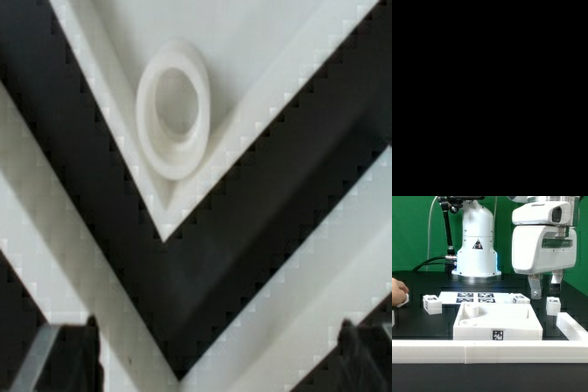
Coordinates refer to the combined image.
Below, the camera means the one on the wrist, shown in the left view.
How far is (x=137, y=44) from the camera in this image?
5.82 inches

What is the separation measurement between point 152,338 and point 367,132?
14.3 centimetres

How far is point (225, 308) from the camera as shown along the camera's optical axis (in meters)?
0.181

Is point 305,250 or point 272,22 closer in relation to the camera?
point 272,22

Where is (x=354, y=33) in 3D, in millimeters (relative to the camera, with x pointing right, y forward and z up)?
(78, 141, 45)

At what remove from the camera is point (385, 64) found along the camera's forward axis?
0.472 feet

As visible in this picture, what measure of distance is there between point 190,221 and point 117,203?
0.043m

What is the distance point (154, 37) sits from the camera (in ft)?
0.481

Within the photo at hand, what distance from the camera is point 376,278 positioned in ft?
0.456

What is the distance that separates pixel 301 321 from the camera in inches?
5.81

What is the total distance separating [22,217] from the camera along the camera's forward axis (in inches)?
5.67

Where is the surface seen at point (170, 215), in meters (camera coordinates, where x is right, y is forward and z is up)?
(-0.013, 0.147, -0.006)

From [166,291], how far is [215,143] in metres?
0.065

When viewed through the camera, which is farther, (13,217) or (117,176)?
(117,176)

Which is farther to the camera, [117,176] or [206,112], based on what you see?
[117,176]

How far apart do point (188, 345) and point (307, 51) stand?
121 millimetres

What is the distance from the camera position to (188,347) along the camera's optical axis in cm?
18.8
